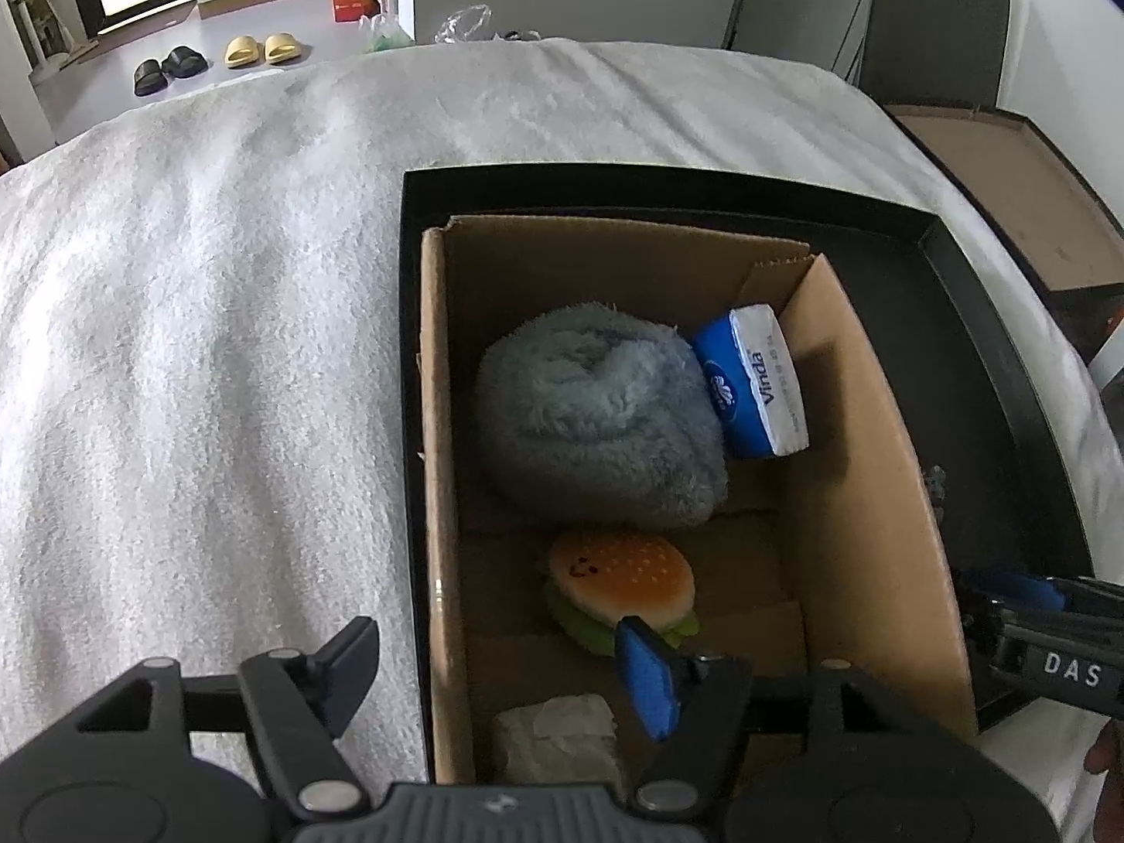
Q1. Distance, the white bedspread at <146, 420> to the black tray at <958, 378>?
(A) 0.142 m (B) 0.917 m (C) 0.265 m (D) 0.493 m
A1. D

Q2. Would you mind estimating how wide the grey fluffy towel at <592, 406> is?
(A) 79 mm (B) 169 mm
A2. A

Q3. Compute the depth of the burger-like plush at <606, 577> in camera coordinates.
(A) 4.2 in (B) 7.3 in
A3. B

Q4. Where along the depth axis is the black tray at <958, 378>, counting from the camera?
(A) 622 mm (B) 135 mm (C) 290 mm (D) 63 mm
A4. C

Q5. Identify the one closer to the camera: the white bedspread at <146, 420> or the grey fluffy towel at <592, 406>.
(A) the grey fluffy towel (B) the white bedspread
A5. A

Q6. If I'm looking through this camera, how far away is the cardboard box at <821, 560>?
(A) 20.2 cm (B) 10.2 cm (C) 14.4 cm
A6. A

